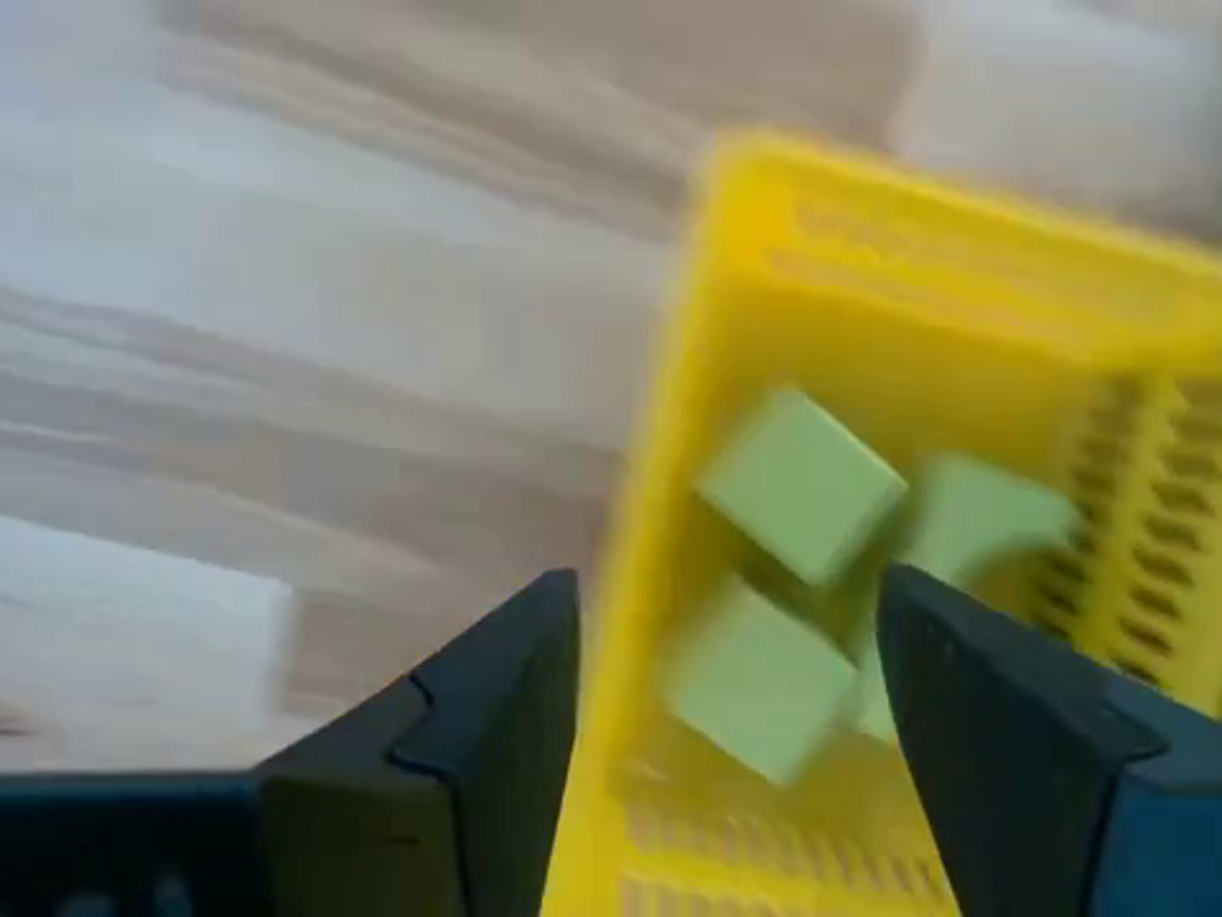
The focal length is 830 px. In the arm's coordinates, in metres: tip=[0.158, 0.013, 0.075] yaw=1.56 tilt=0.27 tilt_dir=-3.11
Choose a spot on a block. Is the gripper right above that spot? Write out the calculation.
Block: pixel (800, 482)
Going straight down, the gripper lands at: (710, 506)
Offset right in the picture ≈ 0.017 m
Offset up in the picture ≈ 0.009 m
Picture right, in the arm's axes = (cos(yaw), sin(yaw)) = (cos(1.56), sin(1.56)) = (0.011, 1.000)
Picture up, in the arm's axes = (-sin(yaw), cos(yaw)) = (-1.000, 0.011)
Move = offset right · picture right + offset up · picture up = 0.017 · (0.011, 1.000) + 0.009 · (-1.000, 0.011) = (-0.009, 0.017) m
Goal = tip + move = (0.158, 0.013) + (-0.009, 0.017) = (0.149, 0.030) m
Length of the move = √((-0.009)² + 0.017²) = 0.019 m
Lined up (within 0.02 m)? 0.019 < 0.02, so yes
